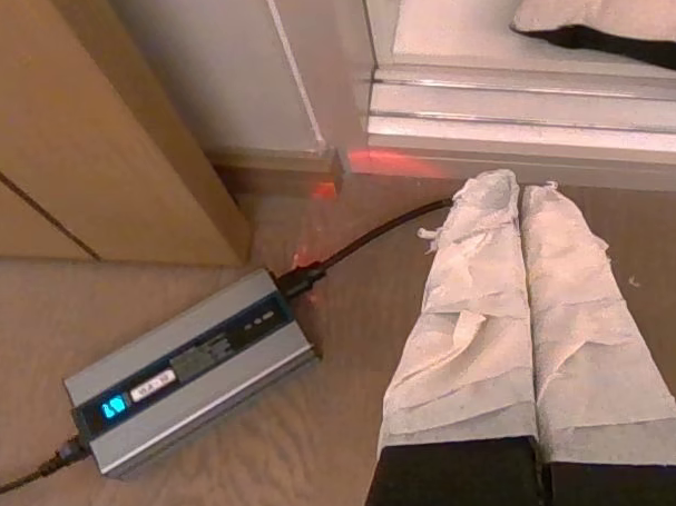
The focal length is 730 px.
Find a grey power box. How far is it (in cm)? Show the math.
Position in the image: (231, 346)
Opposite edges: (81, 435), (292, 314)
Size in the image = √((292 − 81)² + (435 − 314)²) = 243 px
Physical size ≈ 21.1 cm
Depth = focal length × physical size ÷ size in the image = 730 × 21.1 ÷ 243 = 63.4 cm
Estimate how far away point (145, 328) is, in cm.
73.5
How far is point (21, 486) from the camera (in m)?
0.675
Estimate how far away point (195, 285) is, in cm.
75.3
